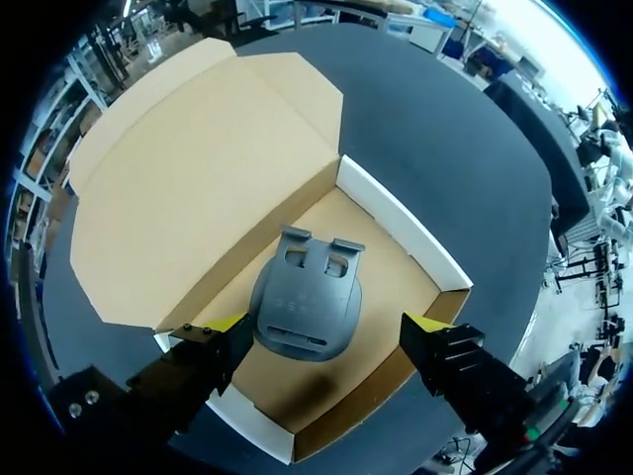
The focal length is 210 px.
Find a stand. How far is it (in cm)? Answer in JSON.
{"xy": [305, 303], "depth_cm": 14.6}
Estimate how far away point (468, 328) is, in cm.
7.2
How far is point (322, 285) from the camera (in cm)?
15.0
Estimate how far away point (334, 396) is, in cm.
14.2
